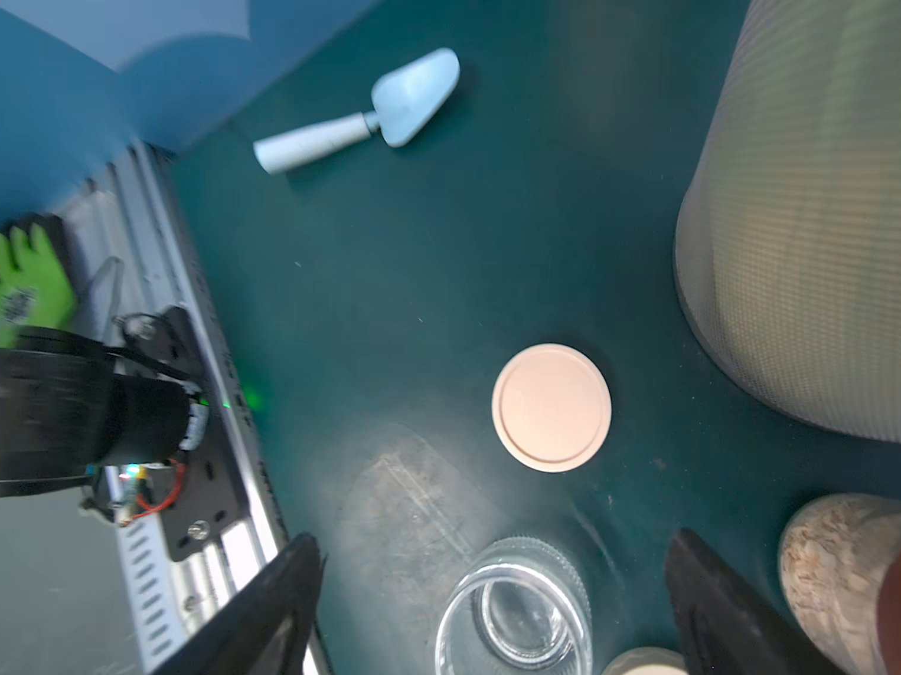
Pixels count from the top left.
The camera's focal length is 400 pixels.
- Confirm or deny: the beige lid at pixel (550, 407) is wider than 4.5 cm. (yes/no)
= yes
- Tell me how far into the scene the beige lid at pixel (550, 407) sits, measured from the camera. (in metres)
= 0.271
